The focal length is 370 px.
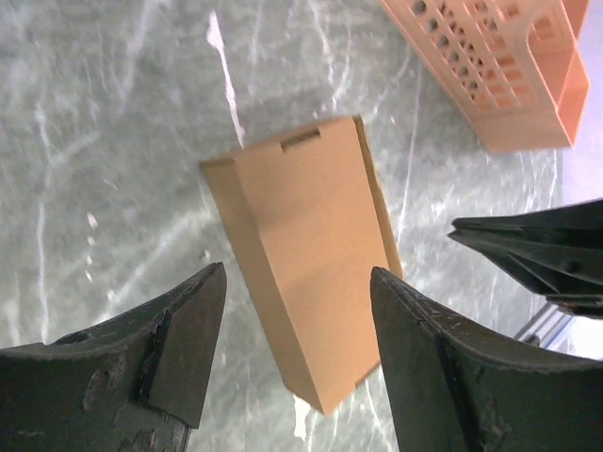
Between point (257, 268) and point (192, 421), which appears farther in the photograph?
point (257, 268)

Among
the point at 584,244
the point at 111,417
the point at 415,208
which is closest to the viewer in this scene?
the point at 111,417

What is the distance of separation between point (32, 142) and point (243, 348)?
0.589ft

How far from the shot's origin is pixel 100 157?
0.199m

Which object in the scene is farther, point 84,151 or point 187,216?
point 187,216

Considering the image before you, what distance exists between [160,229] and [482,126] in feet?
1.217

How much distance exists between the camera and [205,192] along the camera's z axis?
0.780 ft

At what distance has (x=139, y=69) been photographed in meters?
0.207

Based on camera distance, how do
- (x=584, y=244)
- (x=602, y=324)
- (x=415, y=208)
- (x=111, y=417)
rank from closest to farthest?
(x=111, y=417)
(x=584, y=244)
(x=415, y=208)
(x=602, y=324)

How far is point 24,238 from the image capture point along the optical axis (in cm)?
18.2

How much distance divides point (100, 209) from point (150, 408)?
15.1cm

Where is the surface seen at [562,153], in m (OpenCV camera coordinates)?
(0.441, -0.127, 0.612)

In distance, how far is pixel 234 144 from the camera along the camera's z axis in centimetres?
24.7

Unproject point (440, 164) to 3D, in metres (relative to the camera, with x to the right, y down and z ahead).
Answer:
(0.150, -0.069, 0.394)

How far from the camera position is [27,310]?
0.185m

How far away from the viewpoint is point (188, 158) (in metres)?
0.229

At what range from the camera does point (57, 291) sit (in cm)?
19.3

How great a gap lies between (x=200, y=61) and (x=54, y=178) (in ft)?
0.357

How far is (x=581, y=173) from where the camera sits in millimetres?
640

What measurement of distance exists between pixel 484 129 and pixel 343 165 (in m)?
0.270

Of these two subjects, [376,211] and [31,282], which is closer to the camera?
[31,282]

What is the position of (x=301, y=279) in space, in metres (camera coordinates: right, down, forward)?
(0.000, 0.031, 0.225)

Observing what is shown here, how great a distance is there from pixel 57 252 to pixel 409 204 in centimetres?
29.6
